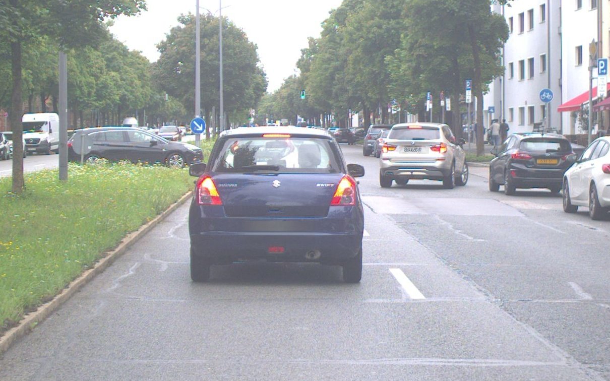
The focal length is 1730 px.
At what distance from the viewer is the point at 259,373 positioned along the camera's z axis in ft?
35.3

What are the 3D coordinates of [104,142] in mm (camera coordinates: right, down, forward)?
(-5591, -1317, 48055)

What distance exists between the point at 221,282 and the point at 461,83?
6194cm

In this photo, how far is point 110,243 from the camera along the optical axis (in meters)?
19.0

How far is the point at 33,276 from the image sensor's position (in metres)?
14.5

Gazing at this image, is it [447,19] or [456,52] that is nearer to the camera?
[447,19]

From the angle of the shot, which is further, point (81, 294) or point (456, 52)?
point (456, 52)

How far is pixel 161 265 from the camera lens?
18837 millimetres

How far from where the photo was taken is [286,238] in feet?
51.9

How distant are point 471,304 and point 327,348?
3317 mm

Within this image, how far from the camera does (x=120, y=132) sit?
5643cm

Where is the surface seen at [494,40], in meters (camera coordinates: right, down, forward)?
(8.54, -6.73, 77.75)

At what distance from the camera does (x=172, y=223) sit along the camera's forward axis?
26.2 m

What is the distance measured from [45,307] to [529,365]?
3.91 metres

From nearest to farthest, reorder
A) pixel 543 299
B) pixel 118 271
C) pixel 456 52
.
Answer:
pixel 543 299
pixel 118 271
pixel 456 52

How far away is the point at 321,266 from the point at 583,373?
5.72m

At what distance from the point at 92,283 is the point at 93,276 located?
106mm

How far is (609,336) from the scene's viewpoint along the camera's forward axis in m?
12.7

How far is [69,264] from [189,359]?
447 centimetres

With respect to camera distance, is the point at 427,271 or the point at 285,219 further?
the point at 427,271

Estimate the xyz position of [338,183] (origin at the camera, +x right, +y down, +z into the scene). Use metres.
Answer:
(0.31, -0.07, 15.98)

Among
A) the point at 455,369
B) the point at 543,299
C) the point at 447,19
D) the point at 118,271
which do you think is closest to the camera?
the point at 455,369

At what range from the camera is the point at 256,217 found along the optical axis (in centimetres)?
1588
